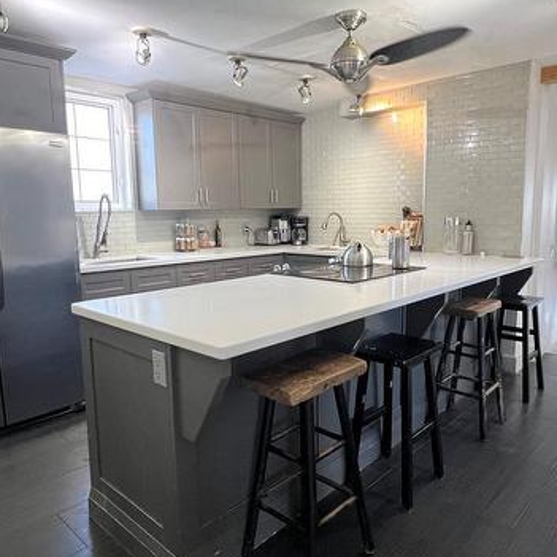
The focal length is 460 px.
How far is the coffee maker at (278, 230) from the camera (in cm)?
526.6
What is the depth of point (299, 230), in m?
5.30
